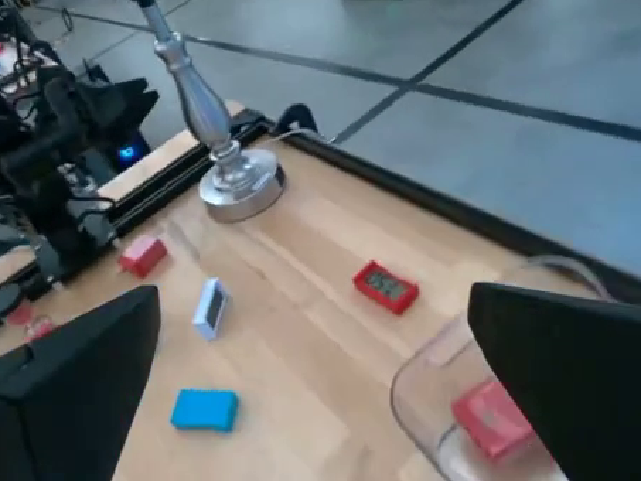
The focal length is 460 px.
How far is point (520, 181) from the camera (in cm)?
164.2
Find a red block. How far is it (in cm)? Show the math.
Pixel: (145, 252)
Opposite edges: (128, 269), (158, 239)
Apparent span = sqrt((158 - 128)^2 + (269 - 239)^2) = 42 px
True span: about 5.7 cm
Depth = focal length * true span / apparent span = 460 * 5.7 / 42 = 62.4 cm
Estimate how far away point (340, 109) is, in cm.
239.3
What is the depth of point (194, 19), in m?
4.432
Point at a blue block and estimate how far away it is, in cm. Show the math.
Pixel: (204, 410)
Opposite edges: (204, 428), (206, 391)
Apparent span = sqrt((206 - 204)^2 + (428 - 391)^2) = 37 px
True span: about 3.3 cm
Depth = focal length * true span / apparent span = 460 * 3.3 / 37 = 41.0 cm
